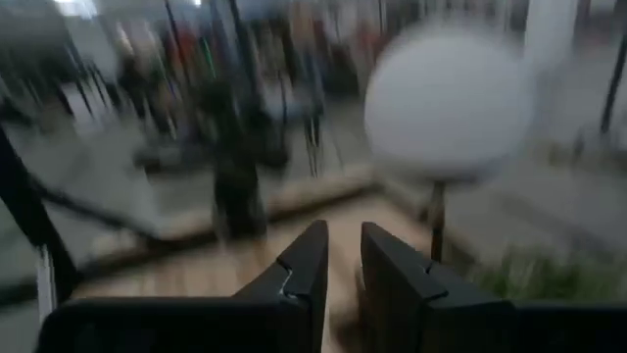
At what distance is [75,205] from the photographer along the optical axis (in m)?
0.59

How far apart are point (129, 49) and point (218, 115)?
4.11 meters

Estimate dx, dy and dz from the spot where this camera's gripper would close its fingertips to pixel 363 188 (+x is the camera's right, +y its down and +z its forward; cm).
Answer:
(12.0, 1.0, 72.9)

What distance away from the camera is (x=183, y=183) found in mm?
3085

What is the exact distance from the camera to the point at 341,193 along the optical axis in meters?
0.83

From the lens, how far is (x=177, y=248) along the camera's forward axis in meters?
0.70

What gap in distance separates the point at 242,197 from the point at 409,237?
37.4 cm

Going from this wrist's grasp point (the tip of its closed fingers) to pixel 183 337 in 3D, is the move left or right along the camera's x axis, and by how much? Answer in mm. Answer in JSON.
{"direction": "left", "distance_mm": 26}

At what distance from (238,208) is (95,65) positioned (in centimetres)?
453.3

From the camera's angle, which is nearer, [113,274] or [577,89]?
[113,274]

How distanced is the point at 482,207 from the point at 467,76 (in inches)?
82.83

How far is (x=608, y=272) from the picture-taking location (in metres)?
0.28

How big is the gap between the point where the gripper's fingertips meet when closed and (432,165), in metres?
0.28

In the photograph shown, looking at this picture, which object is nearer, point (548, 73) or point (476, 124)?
point (476, 124)

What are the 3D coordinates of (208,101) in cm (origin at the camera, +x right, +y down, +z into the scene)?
(-17.7, -12.8, 53.0)

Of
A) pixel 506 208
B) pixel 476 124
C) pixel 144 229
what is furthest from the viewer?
pixel 506 208

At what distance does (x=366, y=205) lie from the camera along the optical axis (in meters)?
0.79

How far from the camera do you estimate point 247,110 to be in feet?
1.80

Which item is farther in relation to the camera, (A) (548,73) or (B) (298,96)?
(A) (548,73)

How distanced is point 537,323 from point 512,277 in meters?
0.35

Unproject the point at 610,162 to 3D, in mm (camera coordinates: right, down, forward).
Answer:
(2365, -125, 2508)

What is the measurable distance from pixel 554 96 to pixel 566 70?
0.43 metres

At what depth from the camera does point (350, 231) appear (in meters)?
0.70

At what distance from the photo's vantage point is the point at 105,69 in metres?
4.09

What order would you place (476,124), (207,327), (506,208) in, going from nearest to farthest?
(207,327), (476,124), (506,208)

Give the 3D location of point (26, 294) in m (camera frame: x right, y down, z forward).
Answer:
(-0.572, 0.232, 0.627)

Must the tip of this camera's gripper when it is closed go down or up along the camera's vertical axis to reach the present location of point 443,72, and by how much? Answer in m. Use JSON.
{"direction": "up", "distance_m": 0.136}
